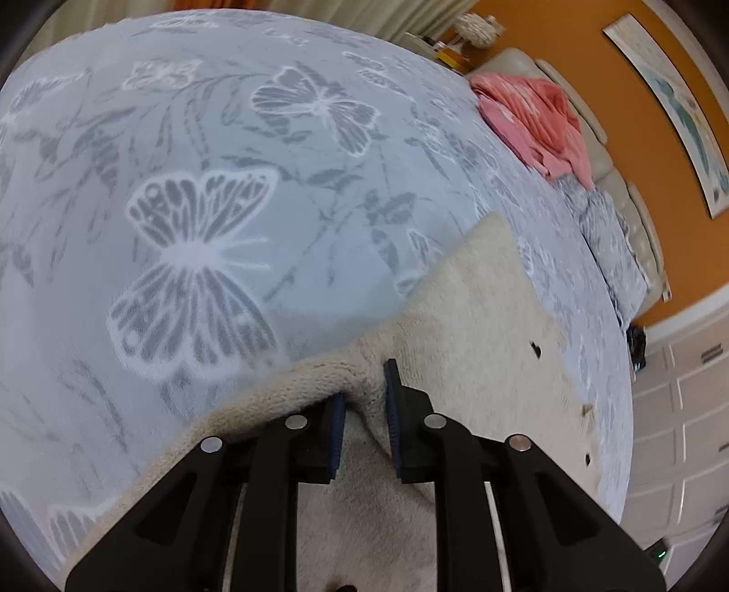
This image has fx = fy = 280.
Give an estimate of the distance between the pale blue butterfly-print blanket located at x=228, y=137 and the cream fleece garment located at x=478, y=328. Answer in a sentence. The Euclidean distance from the pale blue butterfly-print blanket located at x=228, y=137 to the cream fleece garment located at x=478, y=328 measures 207 mm.
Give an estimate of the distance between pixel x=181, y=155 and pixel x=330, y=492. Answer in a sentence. The Euclidean distance from pixel x=181, y=155 to pixel x=330, y=492 measures 180 mm.
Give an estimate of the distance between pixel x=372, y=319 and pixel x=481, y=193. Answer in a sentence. The Euclidean distance from pixel x=372, y=319 to pixel x=481, y=193 measures 258 mm.
